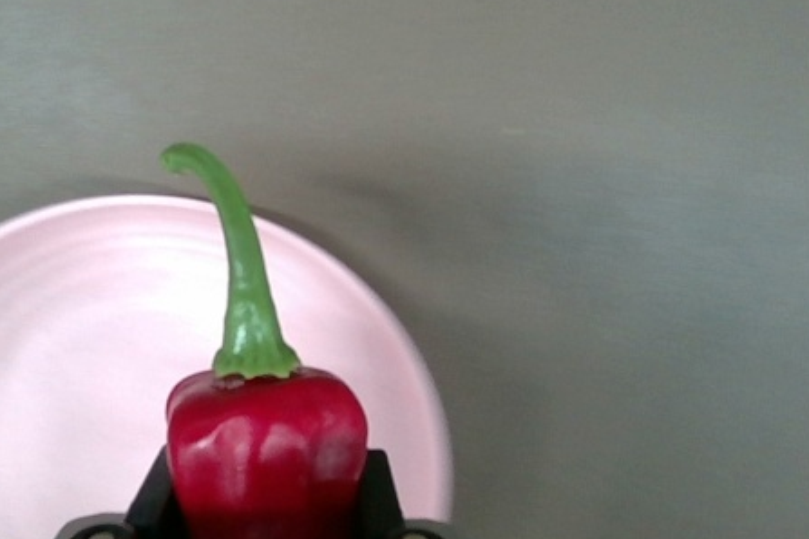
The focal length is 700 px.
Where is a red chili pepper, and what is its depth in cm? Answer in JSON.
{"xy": [265, 429], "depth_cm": 12.8}
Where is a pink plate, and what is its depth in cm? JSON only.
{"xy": [11, 384], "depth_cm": 24.1}
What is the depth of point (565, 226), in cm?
25.3
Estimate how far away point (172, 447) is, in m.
0.131
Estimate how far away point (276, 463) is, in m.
0.127
